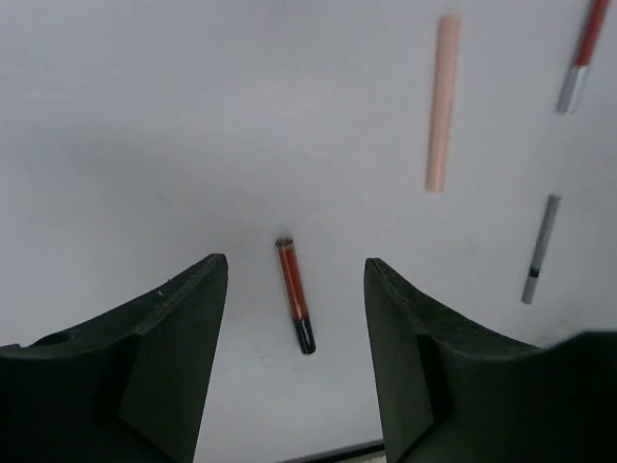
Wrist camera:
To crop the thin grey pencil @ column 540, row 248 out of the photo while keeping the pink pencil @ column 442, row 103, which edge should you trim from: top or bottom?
bottom
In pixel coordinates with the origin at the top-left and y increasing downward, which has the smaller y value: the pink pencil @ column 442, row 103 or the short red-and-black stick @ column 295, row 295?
the pink pencil
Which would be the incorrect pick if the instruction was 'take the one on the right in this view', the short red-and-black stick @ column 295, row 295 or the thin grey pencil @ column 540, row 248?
the short red-and-black stick
